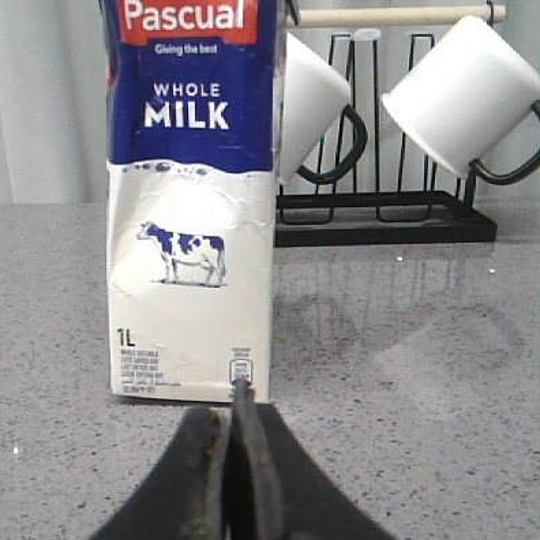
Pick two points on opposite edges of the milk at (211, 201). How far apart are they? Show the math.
Real span ≈ 7.1 cm
Edges: (108, 201), (274, 201)
Span in the image = 274 - 108 = 166 px
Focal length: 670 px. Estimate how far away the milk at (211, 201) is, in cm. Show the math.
Distance from the camera = focal length · real span / span in the image = 670 · 7.1 / 166 = 28.7 cm
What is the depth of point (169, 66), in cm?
26.3
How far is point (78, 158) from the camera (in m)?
0.709
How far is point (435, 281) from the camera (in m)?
0.466
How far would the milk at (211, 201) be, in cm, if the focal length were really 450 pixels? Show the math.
Distance from the camera = focal length · real span / span in the image = 450 · 7.1 / 166 = 19.2 cm
